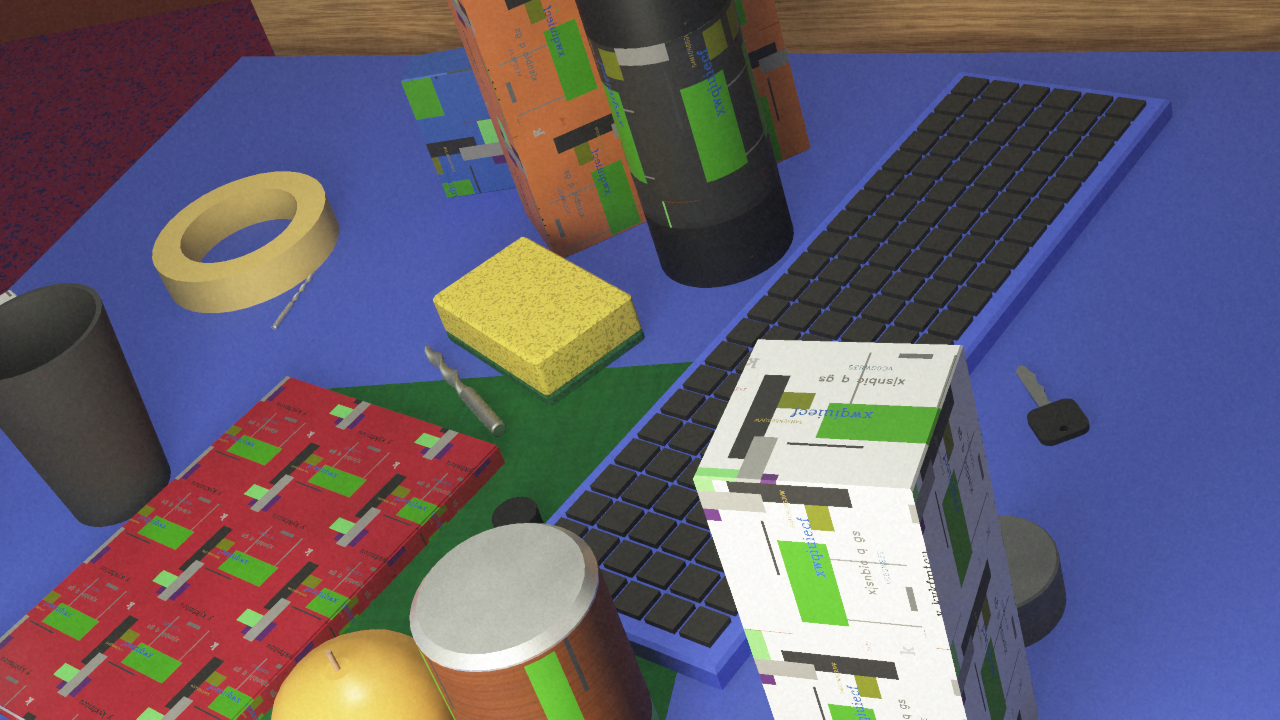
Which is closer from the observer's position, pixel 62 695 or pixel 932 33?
pixel 62 695

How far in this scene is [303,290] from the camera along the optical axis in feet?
3.558

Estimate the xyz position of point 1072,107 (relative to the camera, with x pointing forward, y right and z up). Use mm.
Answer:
(996, 236, 138)

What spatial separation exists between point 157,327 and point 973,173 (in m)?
0.492

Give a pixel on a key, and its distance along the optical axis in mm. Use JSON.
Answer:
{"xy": [1052, 415], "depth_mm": 830}

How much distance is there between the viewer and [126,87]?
137.73 inches

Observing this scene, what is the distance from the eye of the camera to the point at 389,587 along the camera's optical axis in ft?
2.836

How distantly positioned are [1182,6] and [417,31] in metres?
0.550

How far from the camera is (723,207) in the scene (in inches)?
37.34

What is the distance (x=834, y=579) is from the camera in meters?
0.588

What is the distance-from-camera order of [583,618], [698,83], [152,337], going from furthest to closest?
[152,337], [698,83], [583,618]

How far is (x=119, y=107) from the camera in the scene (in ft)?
11.279

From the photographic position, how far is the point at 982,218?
93.5cm

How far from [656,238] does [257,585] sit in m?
0.281

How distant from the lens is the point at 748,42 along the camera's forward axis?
1009 mm

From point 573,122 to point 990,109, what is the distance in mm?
231

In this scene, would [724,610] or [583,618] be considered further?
[724,610]

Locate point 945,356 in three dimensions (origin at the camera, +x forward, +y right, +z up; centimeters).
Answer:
(59.1, 9.9, 0.1)
